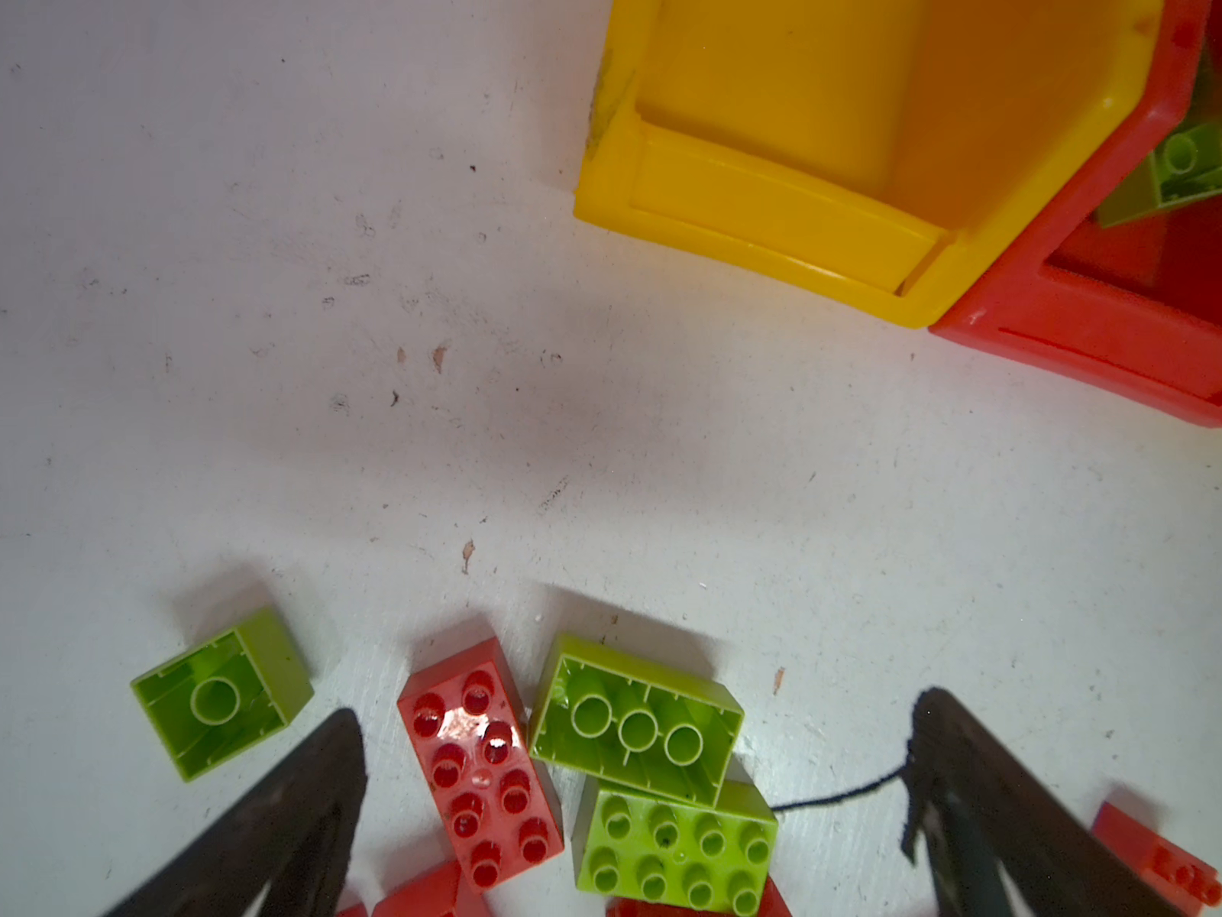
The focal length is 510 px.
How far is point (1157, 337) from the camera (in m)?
0.162
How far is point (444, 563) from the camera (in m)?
0.177
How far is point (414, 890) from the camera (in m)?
0.168
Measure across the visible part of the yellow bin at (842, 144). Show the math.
True size ≈ 12.5 cm
Edge pixels: (583, 163), (1082, 163)
Apparent size = 1082 − 583 = 499 px
